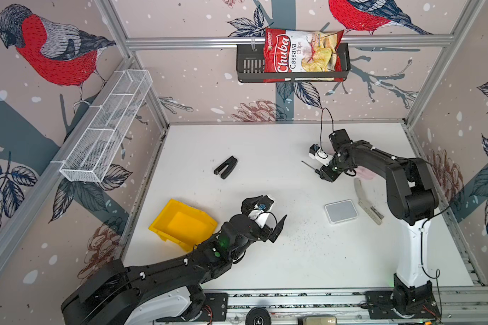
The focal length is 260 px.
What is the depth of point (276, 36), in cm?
87.1
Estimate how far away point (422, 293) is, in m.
0.649
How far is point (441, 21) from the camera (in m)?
0.903
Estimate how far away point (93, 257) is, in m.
0.795
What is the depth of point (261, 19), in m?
0.918
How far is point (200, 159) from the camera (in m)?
1.102
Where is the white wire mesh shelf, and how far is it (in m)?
(86, 159), 0.710 m
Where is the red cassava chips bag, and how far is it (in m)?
(286, 50), 0.891 m
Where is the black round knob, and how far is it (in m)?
(258, 319), 0.630 m
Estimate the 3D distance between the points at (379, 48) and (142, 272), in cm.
103.8
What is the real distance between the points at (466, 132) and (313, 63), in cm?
59.3
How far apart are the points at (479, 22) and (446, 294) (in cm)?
89.6
